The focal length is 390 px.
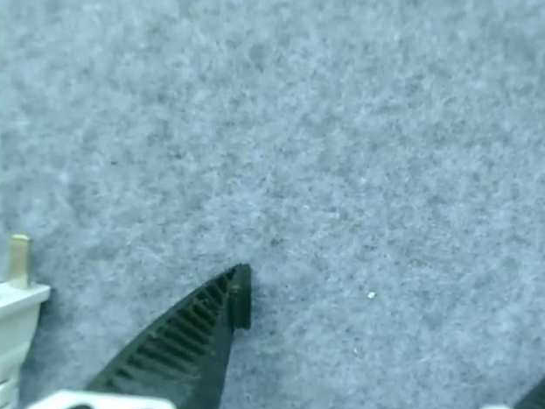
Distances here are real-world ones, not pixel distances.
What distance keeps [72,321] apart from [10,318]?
0.053 ft

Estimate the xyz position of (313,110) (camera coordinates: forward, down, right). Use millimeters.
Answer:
(118, -28, 12)

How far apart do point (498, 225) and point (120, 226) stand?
0.115 m

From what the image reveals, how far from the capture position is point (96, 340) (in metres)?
0.120

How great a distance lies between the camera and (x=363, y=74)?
118 millimetres

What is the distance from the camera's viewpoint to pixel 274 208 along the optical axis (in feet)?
0.391

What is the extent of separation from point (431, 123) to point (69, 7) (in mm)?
112

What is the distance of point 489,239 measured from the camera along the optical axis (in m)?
0.121

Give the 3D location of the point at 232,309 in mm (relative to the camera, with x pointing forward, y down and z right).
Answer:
(108, 29, -11)

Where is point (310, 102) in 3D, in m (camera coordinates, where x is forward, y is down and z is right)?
(0.118, -0.030, 0.012)

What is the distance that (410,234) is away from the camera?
12.0 centimetres

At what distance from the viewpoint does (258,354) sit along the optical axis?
121mm

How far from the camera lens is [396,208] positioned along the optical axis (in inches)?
4.72

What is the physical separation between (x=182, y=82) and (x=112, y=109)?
22 millimetres

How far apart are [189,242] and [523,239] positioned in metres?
0.103

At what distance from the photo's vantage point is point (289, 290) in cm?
12.0

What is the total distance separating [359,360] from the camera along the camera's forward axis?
0.398 ft
